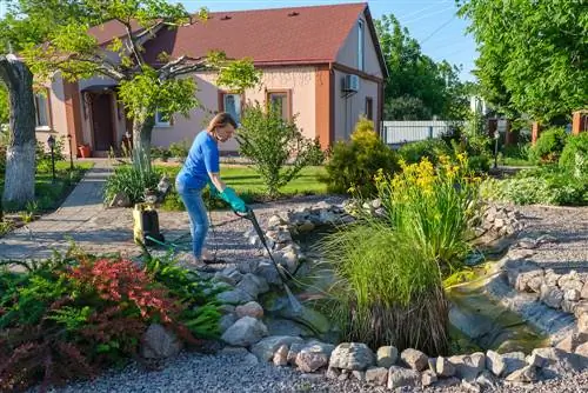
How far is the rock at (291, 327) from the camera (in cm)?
421.5
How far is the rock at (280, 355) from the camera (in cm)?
320.5
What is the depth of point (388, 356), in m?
3.184
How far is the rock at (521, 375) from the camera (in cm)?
293.0
